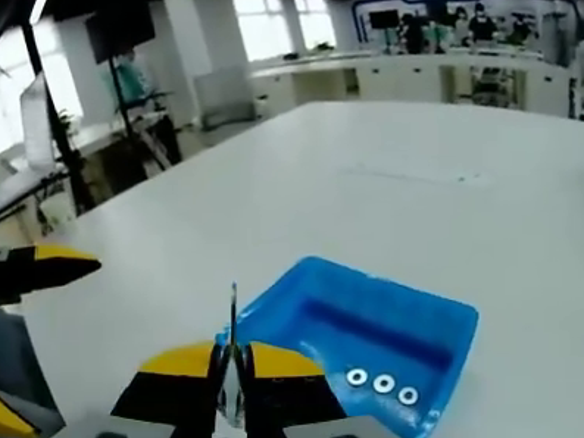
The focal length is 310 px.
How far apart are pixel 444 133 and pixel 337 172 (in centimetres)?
32.8

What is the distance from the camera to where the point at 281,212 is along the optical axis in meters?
0.477

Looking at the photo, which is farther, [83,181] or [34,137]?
[83,181]

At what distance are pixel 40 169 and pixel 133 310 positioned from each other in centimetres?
60.9

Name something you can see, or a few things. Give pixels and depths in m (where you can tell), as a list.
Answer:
- slim metal tweezers (231,315)
- shallow blue plastic rectangular container (402,310): 0.237 m

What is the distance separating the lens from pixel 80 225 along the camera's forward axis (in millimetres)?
546

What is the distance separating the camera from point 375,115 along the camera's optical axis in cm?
89.4

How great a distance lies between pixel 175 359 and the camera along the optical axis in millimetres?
83

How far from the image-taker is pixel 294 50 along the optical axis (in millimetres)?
5448

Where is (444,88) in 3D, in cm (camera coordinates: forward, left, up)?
(235.5, -141.7, 109.0)

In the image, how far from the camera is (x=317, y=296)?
0.294m

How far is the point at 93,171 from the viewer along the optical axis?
2413 millimetres

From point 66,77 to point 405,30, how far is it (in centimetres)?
544.2

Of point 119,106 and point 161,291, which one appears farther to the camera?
point 119,106

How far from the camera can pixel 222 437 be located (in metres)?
0.190

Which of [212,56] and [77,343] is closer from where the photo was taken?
[77,343]

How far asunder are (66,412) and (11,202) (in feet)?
1.763

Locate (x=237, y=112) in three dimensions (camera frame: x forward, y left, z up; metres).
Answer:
(2.463, 0.439, 0.893)
